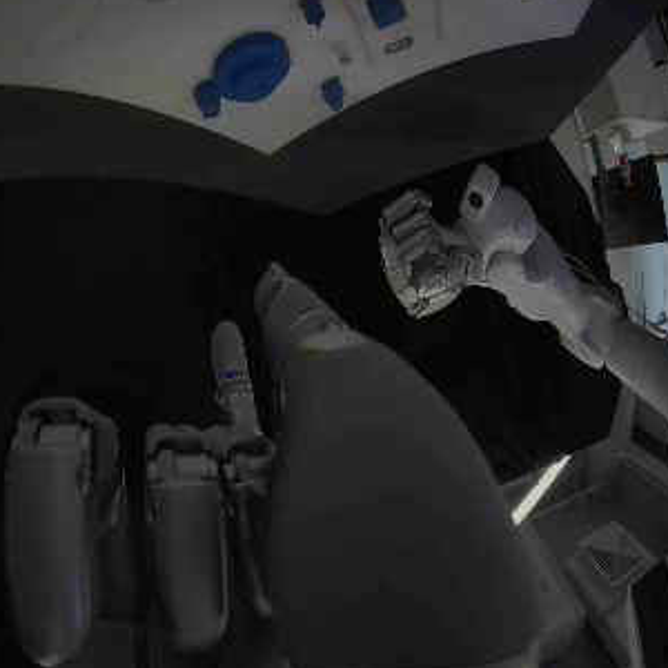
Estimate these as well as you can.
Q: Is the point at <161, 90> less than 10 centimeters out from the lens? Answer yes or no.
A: no
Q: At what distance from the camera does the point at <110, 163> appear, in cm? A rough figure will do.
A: 24 centimeters
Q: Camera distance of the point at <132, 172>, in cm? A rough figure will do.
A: 27 centimeters
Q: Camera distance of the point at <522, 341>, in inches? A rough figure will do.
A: 45 inches
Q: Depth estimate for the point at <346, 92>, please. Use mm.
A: 299 millimeters
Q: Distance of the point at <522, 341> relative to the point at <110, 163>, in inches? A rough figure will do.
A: 54 inches
